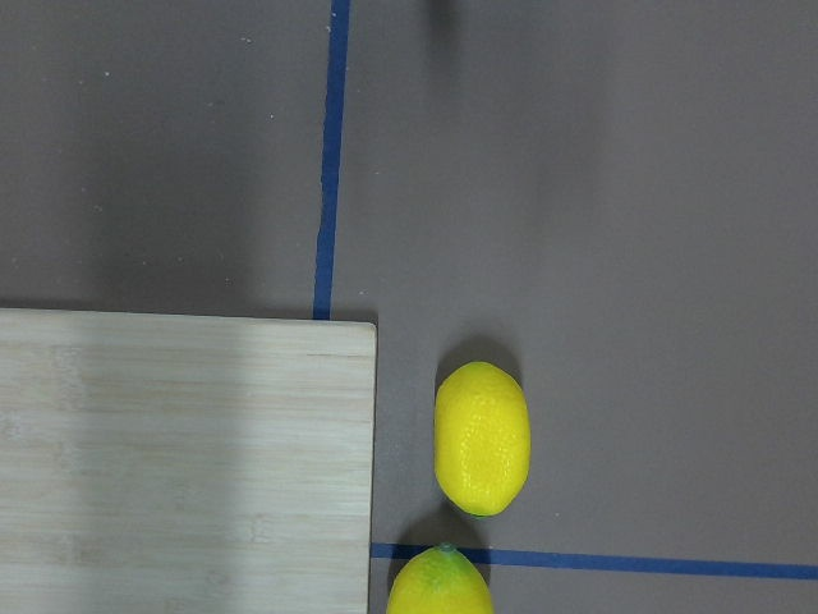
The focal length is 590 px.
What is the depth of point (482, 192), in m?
0.34
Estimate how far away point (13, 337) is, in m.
0.33
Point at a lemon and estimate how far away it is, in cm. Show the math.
Location: (481, 409)
Edge pixels: (482, 362), (482, 514)
Size in the image = 514 - 362 = 152 px
Physical size ≈ 8.1 cm
Depth = focal length × physical size / size in the image = 590 × 8.1 / 152 = 31.4 cm
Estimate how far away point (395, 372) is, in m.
0.35
